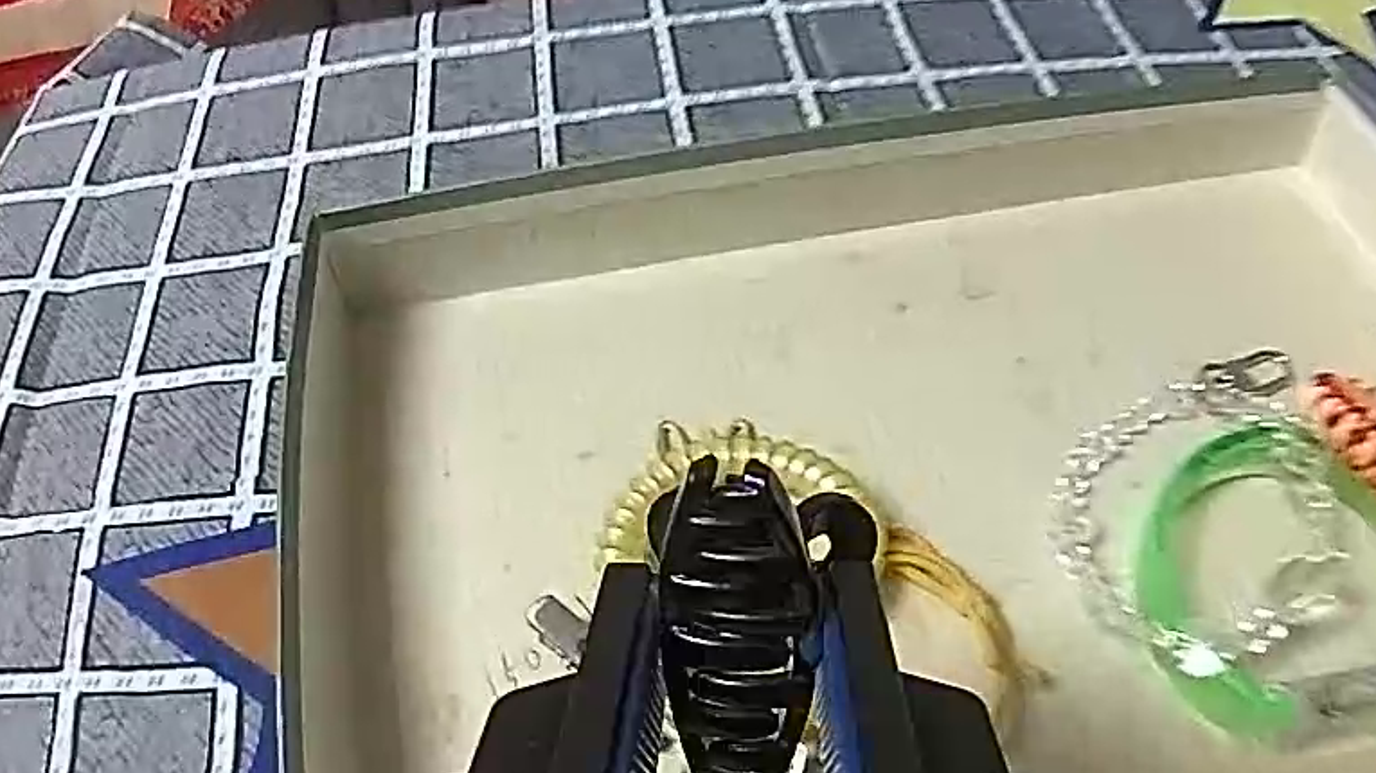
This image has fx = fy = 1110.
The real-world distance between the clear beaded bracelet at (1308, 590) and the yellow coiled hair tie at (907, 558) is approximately 0.09 metres.
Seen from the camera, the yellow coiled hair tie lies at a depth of 0.22 metres.
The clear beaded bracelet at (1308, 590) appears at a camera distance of 0.21 metres.
